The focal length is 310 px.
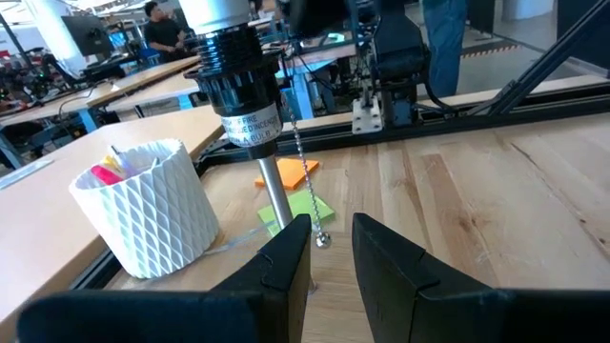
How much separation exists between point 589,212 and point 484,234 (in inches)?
3.87

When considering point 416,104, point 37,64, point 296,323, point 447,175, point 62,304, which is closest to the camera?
point 62,304

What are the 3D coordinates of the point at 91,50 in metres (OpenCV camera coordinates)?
(-2.356, -1.358, 3.339)

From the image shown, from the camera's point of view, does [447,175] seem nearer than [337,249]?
No

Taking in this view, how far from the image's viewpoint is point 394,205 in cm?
36.4

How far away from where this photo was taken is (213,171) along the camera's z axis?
0.572 m

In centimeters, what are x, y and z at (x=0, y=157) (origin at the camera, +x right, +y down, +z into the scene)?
(-244.9, -13.0, 244.0)

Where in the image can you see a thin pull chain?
(304, 163)

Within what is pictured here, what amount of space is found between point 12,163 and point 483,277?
3.411 m

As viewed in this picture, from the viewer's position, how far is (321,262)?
0.311m

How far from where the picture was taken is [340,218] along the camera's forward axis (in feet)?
1.197

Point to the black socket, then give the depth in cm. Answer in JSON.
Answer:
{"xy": [238, 81], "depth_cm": 15.2}

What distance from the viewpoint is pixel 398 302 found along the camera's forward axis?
0.066 meters

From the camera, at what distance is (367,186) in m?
0.412

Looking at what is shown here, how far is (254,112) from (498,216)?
0.908ft

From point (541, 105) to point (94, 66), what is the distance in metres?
4.053

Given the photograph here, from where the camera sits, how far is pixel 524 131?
1.461 feet

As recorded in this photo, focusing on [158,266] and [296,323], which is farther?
[158,266]

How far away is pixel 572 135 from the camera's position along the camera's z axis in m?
0.407
